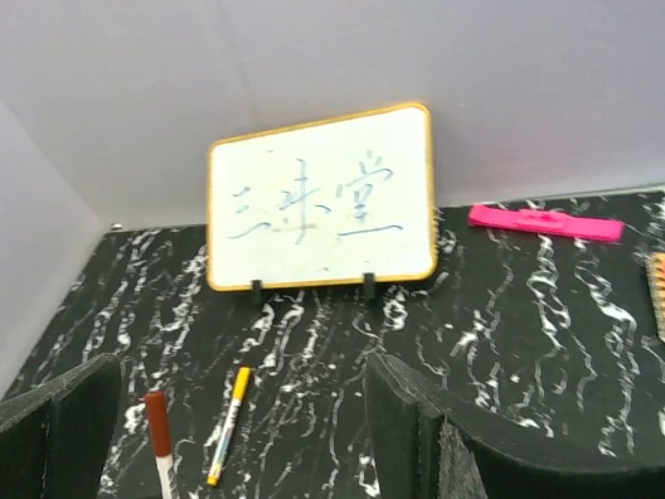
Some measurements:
The forward distance from the fingertips along the gripper's axis to the red-brown cap at (155, 400) is 63 millimetres.
